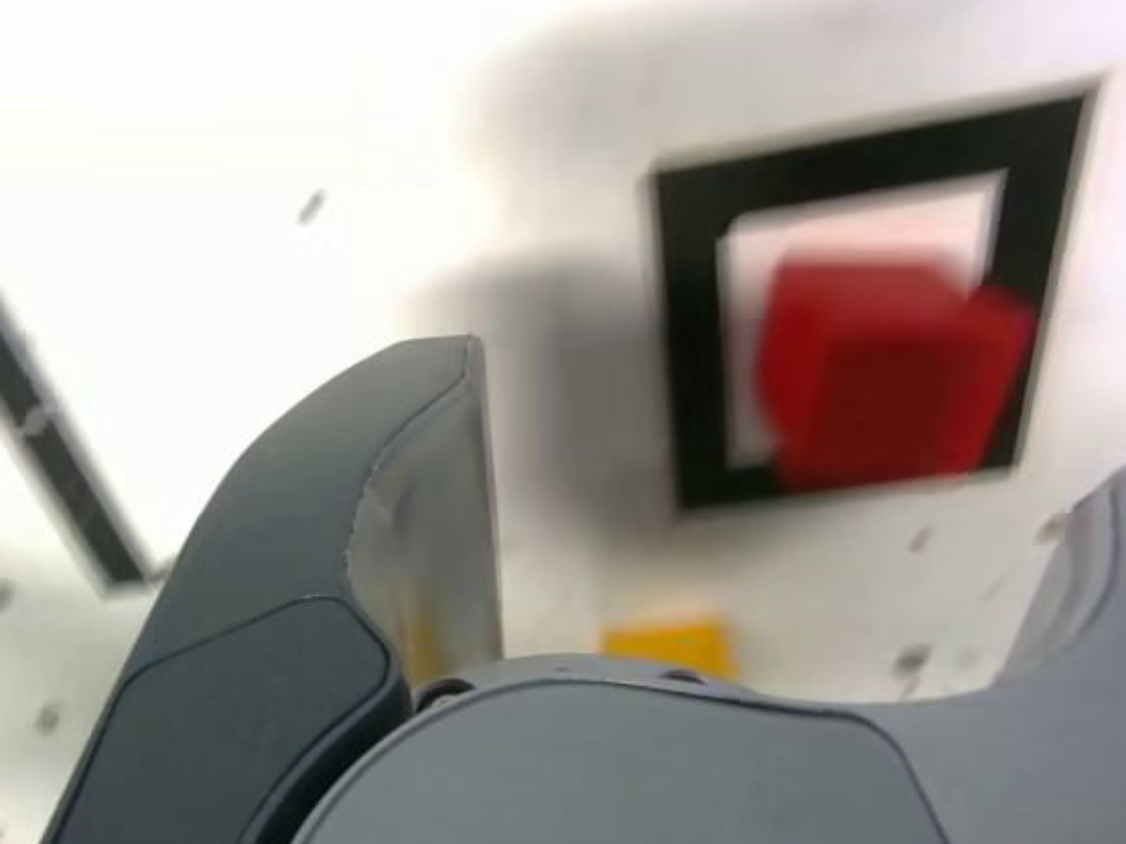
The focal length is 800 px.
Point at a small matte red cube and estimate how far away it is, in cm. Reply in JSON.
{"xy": [883, 364], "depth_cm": 16.4}
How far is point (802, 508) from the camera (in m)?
0.234
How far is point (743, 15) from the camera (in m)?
0.166
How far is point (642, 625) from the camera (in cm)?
26.3
